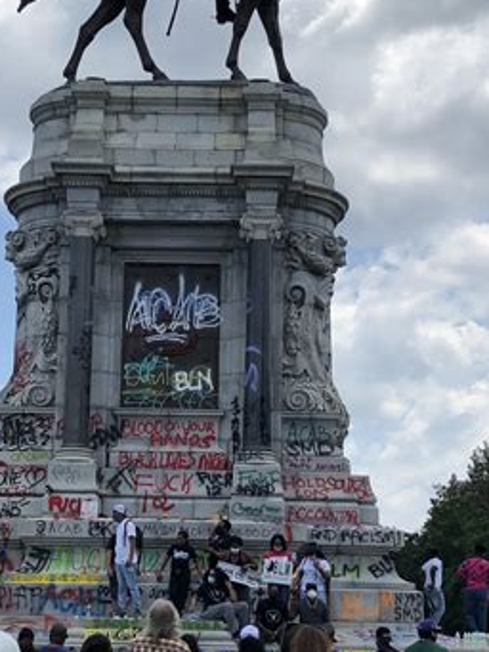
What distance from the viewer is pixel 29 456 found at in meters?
27.0

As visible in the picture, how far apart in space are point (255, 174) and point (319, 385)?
4.32 m

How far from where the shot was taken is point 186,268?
92.5 feet

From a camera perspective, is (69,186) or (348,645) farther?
(69,186)

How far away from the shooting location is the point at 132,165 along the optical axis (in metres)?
28.3

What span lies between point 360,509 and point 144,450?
4.24 meters

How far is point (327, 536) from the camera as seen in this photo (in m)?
25.8

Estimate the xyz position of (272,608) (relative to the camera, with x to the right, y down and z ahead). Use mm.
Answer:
(413, 4193, 20839)

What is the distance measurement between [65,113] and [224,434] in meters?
7.70

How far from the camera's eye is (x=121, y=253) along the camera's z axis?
1109 inches

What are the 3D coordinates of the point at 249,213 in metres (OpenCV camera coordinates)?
(0.09, -2.19, 27.67)

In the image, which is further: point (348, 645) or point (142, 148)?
point (142, 148)

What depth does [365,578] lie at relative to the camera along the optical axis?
84.3 ft

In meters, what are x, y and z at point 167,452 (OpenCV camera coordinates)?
(-1.47, 2.40, 26.80)

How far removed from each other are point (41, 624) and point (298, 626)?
60.3 ft

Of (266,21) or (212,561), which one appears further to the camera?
(266,21)

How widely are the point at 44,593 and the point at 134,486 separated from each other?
3.22m

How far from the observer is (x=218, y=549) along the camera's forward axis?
2349cm

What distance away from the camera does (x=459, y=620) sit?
70.6 meters

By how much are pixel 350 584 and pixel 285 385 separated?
4460 millimetres

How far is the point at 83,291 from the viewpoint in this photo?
2722cm
